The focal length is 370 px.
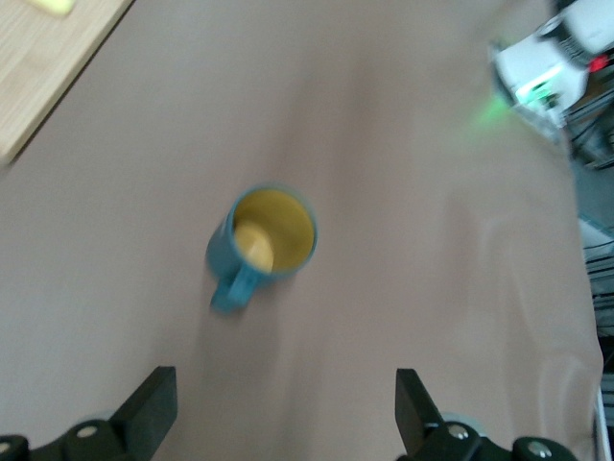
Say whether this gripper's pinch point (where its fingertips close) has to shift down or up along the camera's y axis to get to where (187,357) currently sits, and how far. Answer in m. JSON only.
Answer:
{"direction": "down", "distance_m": 0.050}

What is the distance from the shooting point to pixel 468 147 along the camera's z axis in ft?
2.231

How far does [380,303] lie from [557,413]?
350 mm

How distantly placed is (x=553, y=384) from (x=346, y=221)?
1.388 feet

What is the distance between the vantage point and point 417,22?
0.744 metres

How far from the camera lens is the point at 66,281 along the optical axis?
313 mm

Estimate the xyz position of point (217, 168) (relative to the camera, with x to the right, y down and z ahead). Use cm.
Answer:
(-10.4, -7.4, 41.8)

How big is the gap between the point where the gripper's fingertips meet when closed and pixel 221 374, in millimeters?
210

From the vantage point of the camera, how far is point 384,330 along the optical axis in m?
0.454

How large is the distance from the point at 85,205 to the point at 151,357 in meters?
0.151

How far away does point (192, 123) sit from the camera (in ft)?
1.382

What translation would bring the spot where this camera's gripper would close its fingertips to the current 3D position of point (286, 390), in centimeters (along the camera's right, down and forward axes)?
(-1.3, 9.4, 20.9)

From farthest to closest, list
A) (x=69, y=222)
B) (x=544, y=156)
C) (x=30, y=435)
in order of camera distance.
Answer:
(x=544, y=156)
(x=69, y=222)
(x=30, y=435)

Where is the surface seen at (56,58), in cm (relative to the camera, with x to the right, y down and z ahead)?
(-24.4, -16.9, 35.4)

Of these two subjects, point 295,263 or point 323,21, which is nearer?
point 295,263

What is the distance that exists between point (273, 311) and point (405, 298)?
0.188 meters

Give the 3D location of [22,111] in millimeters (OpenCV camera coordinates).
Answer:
(-253, -108, 325)

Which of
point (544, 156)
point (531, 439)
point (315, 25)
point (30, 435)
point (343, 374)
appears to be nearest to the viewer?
point (531, 439)

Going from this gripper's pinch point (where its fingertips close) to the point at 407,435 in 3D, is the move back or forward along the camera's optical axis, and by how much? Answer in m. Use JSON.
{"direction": "back", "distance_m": 0.034}

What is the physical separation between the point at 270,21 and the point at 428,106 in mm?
308

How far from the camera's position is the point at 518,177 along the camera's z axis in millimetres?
732

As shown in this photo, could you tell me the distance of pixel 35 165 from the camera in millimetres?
330

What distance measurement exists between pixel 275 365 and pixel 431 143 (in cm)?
45.2

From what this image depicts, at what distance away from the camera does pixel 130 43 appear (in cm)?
41.6

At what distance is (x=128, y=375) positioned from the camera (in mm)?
312

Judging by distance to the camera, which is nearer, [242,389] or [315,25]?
[242,389]
